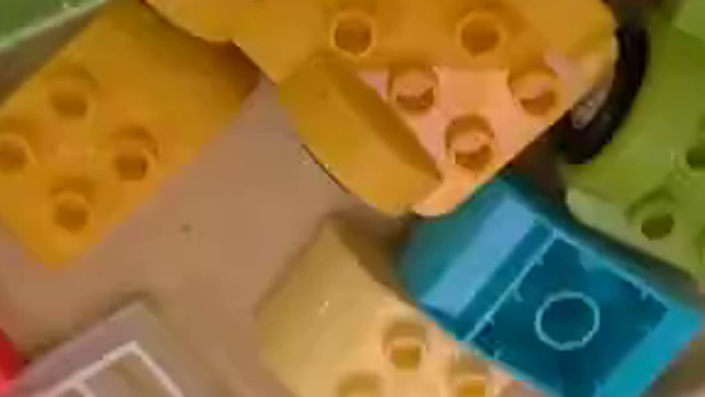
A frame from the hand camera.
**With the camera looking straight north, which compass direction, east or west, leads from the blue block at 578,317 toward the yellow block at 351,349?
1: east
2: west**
2

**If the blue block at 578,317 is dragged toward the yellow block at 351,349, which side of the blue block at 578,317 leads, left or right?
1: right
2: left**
2

